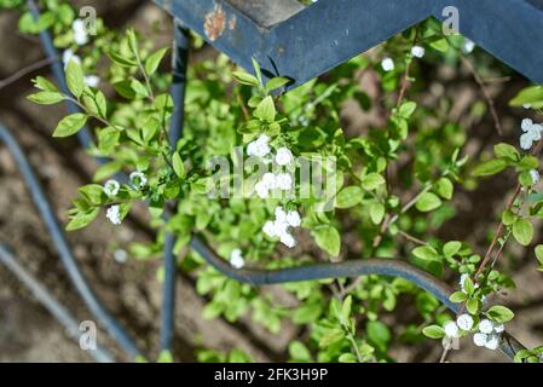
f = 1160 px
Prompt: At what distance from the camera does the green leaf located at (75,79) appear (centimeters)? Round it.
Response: 92 cm.

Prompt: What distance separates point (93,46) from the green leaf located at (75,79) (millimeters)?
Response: 366 mm.

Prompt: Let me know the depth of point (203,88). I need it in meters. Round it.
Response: 1.17 m.

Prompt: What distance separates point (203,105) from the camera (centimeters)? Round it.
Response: 120 cm.

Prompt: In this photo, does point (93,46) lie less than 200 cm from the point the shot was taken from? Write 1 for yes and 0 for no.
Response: 1

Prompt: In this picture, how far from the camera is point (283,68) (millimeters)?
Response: 894 mm.

